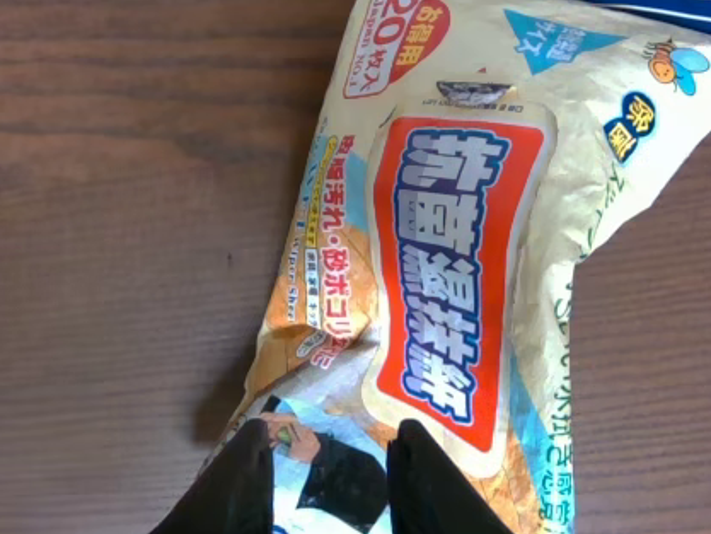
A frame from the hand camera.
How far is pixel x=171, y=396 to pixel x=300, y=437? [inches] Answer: About 3 inches.
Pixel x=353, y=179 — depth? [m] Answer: About 0.16 metres.
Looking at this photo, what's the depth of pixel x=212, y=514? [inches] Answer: About 3 inches.
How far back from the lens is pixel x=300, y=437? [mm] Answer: About 157 millimetres.
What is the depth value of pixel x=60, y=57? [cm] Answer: About 20 centimetres.
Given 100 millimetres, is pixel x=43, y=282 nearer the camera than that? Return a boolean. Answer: False
